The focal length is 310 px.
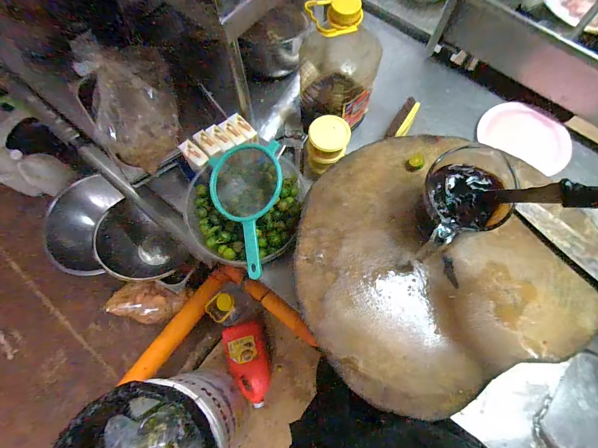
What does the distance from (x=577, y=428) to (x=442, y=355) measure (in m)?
0.586

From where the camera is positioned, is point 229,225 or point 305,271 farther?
point 229,225

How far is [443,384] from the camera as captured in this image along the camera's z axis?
1.315 ft

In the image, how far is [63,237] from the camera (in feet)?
4.183

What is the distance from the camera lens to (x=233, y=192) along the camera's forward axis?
2.049 ft

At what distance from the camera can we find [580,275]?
436mm

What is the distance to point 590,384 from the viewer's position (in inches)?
27.72

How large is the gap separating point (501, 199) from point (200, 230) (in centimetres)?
51.3

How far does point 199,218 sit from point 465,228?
1.553 ft

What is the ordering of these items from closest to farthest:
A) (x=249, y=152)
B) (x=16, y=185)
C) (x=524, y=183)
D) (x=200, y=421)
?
(x=524, y=183)
(x=249, y=152)
(x=200, y=421)
(x=16, y=185)

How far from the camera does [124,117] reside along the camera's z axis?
67.8cm

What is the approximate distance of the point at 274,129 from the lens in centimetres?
73.7

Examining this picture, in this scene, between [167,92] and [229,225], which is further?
[167,92]

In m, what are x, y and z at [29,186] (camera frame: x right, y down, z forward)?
(-1.137, -0.157, 1.333)

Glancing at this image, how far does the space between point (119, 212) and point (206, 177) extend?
1.848ft

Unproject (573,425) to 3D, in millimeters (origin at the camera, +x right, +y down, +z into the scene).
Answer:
(630, 463, 675)

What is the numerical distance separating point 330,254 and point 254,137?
31.8cm

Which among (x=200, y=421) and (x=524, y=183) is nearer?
(x=524, y=183)

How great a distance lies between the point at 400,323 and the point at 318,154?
1.238 feet

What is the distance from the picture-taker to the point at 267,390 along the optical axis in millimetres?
1107

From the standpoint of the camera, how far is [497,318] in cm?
42.5

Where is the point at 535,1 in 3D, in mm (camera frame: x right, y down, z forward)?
(590, -554, 756)

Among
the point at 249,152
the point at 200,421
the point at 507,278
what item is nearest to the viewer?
the point at 507,278
